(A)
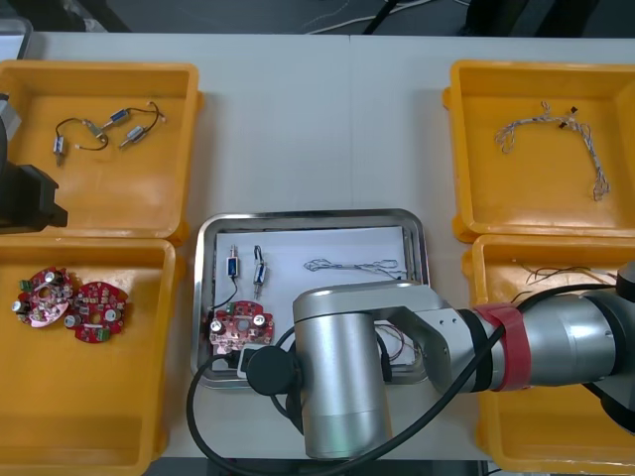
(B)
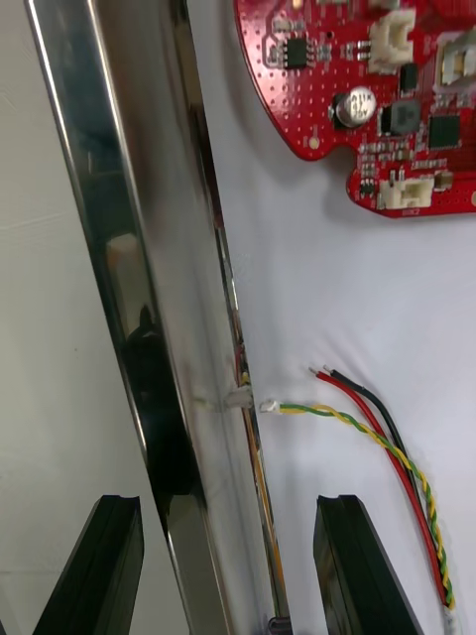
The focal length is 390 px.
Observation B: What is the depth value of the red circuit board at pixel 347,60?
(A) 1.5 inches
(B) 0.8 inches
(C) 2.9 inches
C
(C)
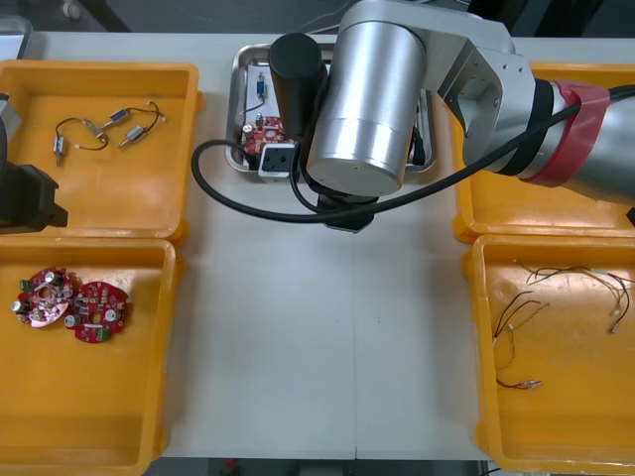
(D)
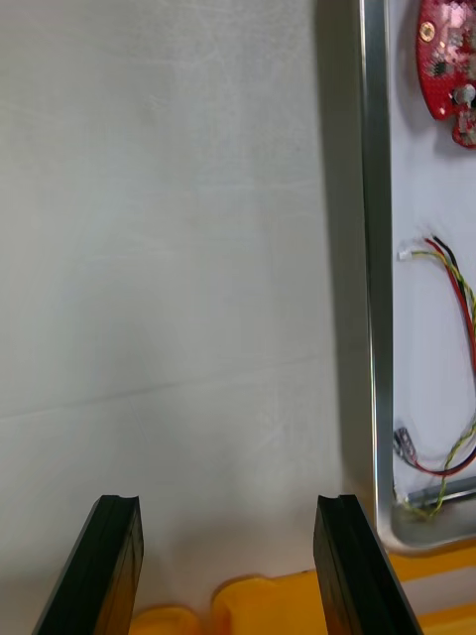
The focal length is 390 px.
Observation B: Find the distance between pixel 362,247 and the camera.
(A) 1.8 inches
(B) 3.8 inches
B
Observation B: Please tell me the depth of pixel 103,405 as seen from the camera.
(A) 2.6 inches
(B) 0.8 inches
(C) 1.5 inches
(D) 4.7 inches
D
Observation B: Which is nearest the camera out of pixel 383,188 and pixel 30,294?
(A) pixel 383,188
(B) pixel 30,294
A
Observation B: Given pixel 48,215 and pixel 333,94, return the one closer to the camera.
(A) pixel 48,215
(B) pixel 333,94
B
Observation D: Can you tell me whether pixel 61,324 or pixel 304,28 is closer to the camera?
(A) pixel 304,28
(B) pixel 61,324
A
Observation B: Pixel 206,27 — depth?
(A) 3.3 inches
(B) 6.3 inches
A
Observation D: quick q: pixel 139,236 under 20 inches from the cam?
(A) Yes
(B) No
A
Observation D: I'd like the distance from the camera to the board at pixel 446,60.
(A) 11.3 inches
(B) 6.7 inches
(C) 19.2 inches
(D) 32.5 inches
B
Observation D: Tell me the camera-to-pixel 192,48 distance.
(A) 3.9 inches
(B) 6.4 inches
B
